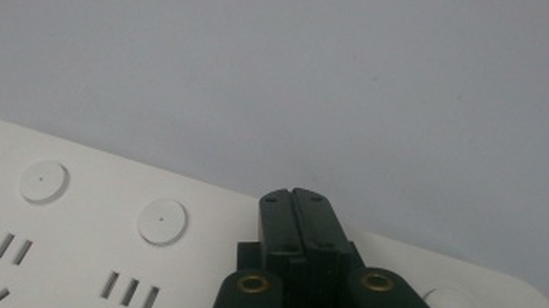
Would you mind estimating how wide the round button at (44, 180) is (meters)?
Around 0.014 m

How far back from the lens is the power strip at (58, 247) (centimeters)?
Around 11.0 cm

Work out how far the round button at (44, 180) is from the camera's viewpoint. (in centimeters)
Around 11.8 cm

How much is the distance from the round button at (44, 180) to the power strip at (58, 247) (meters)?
Around 0.023 m

